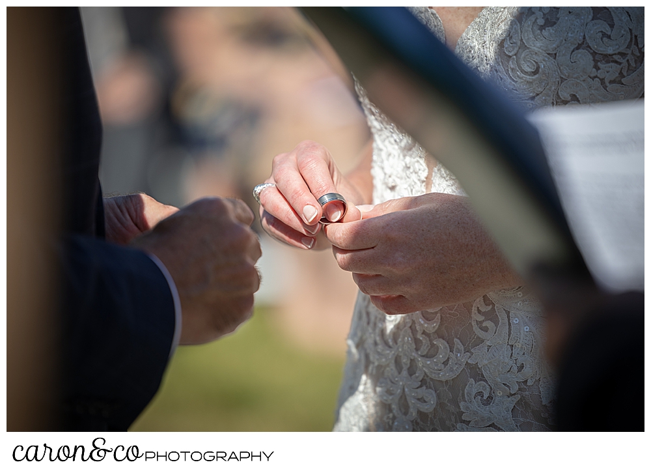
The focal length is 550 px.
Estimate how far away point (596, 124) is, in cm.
42.1
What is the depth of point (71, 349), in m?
0.366
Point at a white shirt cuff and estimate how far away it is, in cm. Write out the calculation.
Pixel: (176, 302)
Opposite edges: (155, 255), (170, 357)
Span in pixels = √((170 − 155)² + (357 − 255)²) = 103 px
True span ≈ 7.0 cm
Depth = focal length × true span ÷ span in pixels = 550 × 7.0 ÷ 103 = 37.4 cm
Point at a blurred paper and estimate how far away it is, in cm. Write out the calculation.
Pixel: (601, 185)
Opposite edges: (584, 107), (623, 290)
Span in pixels = √((623 − 584)² + (290 − 107)²) = 187 px
True span ≈ 13.7 cm
Depth = focal length × true span ÷ span in pixels = 550 × 13.7 ÷ 187 = 40.3 cm
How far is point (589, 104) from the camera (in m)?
0.423
